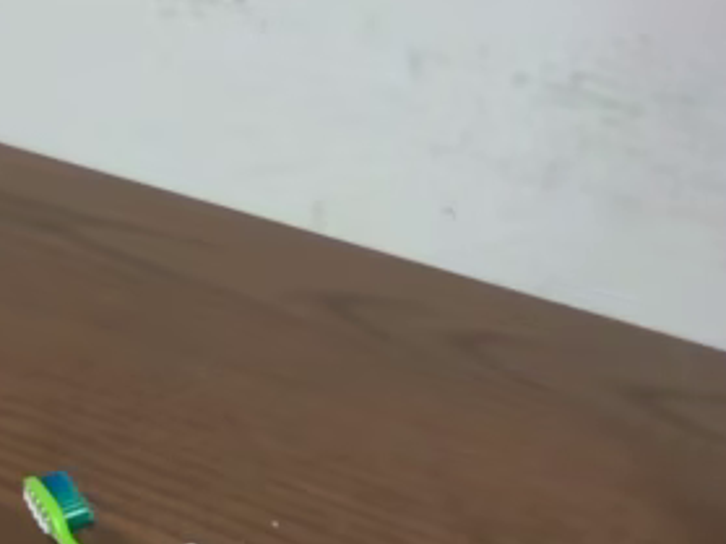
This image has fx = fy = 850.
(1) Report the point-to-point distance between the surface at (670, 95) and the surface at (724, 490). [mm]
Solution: ~248 mm
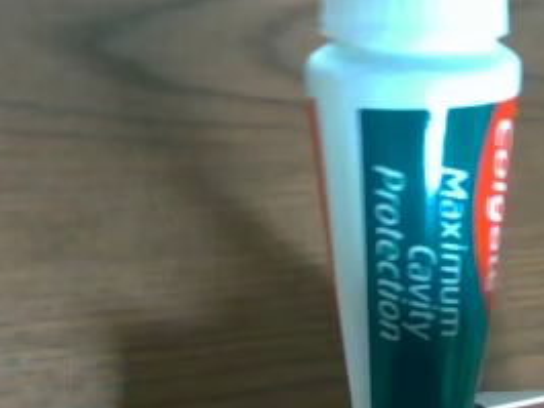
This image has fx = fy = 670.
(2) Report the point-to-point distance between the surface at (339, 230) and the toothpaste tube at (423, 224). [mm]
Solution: ~9 mm
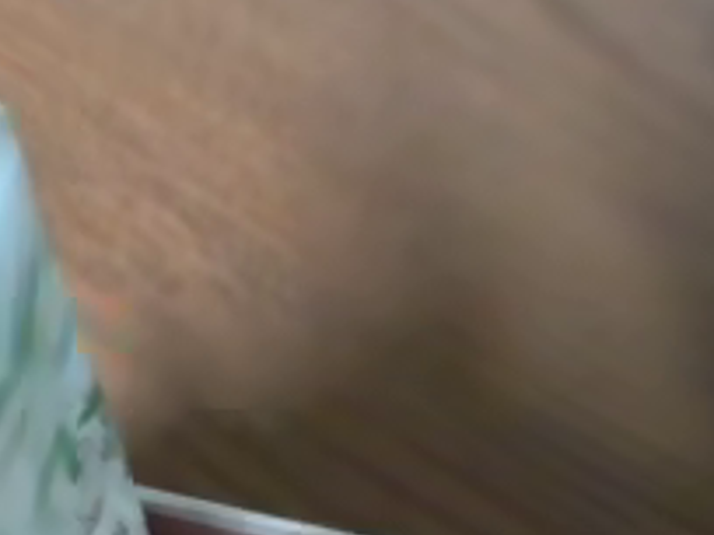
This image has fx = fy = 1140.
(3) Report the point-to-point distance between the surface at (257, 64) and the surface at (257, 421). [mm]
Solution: ~111 mm
